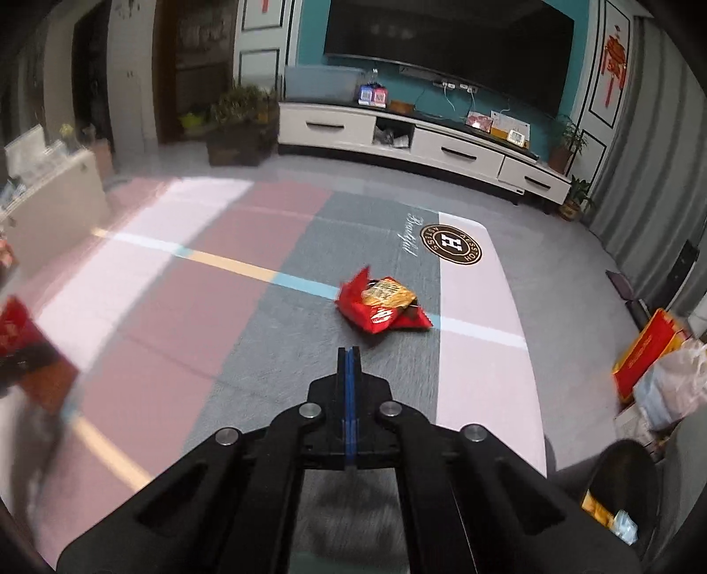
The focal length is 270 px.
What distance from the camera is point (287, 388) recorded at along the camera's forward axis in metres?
0.17

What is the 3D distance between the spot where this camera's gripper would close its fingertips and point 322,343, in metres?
0.07

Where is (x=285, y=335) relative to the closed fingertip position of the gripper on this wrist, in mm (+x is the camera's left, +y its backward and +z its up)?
(51, -72, 0)

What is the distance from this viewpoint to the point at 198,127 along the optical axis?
2.23 metres

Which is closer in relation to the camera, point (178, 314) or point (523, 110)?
point (178, 314)

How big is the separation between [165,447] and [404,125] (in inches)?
69.29

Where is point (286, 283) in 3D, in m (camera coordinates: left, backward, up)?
(0.058, -0.240, 0.003)

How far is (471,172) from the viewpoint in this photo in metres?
1.51

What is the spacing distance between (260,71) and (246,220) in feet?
6.37

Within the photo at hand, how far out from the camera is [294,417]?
0.252 ft

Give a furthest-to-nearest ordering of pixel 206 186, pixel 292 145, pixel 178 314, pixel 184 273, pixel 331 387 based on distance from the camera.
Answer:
1. pixel 292 145
2. pixel 206 186
3. pixel 184 273
4. pixel 178 314
5. pixel 331 387

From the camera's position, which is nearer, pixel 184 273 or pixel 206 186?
pixel 184 273

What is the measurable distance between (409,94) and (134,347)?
194.7cm

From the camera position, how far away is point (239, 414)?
0.15m

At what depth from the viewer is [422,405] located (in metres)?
0.17

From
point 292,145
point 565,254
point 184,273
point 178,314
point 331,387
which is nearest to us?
point 331,387

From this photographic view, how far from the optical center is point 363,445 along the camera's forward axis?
0.227 ft

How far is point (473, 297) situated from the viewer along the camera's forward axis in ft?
0.84

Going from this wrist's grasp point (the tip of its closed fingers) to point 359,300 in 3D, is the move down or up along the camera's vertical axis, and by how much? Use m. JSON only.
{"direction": "up", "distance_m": 0.028}

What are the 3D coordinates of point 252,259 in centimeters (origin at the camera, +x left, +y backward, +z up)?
(9.7, -25.6, 2.7)

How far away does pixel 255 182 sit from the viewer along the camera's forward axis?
0.38 m

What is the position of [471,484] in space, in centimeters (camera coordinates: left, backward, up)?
(-3.1, -5.0, -5.0)

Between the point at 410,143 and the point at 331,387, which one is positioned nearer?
the point at 331,387

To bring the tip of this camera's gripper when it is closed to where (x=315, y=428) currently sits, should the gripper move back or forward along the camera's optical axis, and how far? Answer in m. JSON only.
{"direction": "back", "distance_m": 0.053}

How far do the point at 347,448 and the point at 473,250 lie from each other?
306 mm

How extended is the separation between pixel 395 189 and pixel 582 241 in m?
1.48

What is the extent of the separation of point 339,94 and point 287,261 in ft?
5.29
